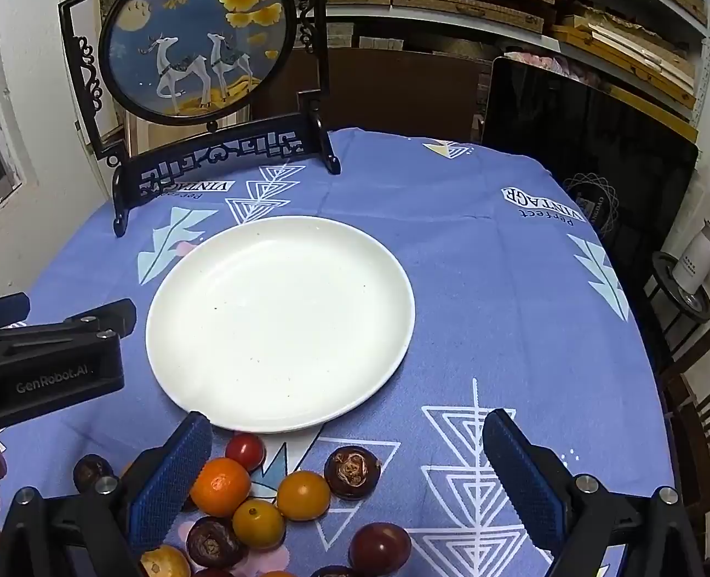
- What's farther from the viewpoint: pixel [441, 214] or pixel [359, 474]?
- Pixel [441, 214].
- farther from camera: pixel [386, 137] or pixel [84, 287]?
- Pixel [386, 137].
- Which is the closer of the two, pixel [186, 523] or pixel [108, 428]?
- Pixel [186, 523].
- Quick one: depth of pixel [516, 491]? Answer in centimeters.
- 7.9 cm.
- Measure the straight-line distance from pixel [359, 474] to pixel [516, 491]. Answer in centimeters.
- 15.5 cm.
